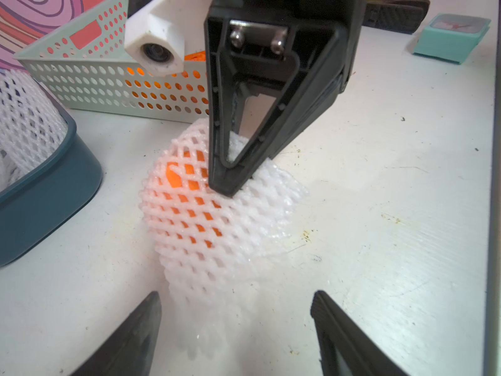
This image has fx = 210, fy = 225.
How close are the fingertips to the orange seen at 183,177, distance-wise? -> Roughly 2.6 in
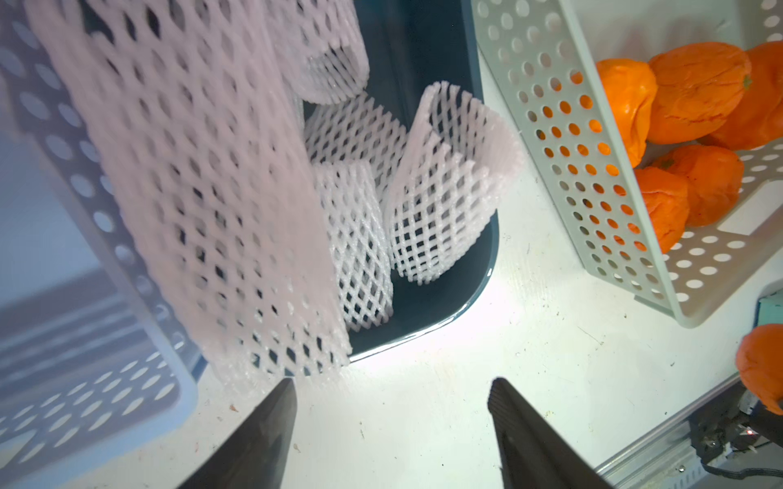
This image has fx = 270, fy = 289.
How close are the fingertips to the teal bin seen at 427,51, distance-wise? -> Roughly 7.1 in
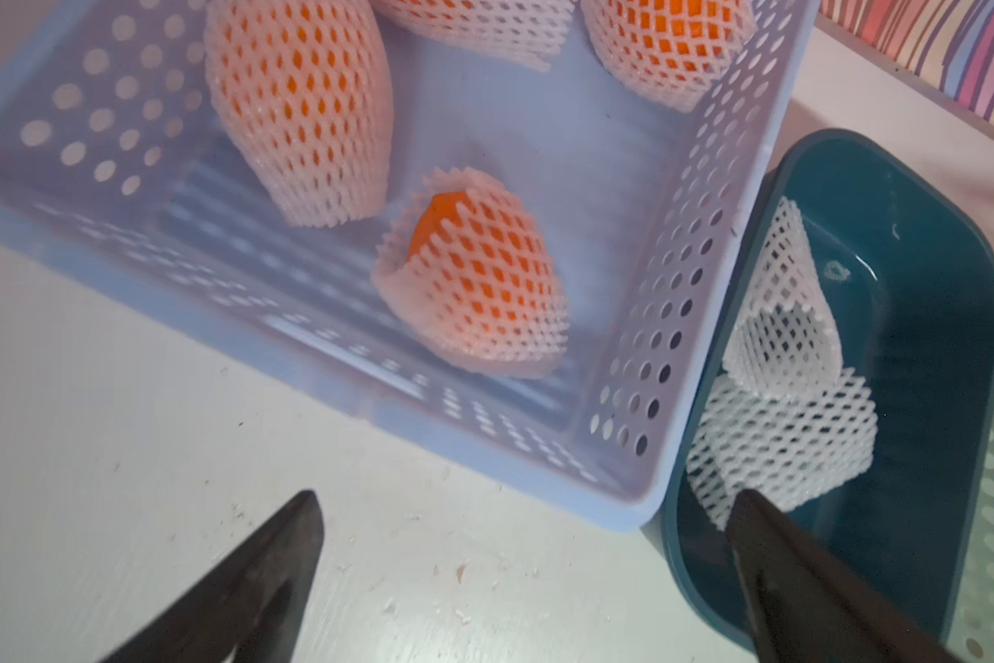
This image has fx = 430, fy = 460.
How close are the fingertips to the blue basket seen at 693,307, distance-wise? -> Roughly 4.8 in
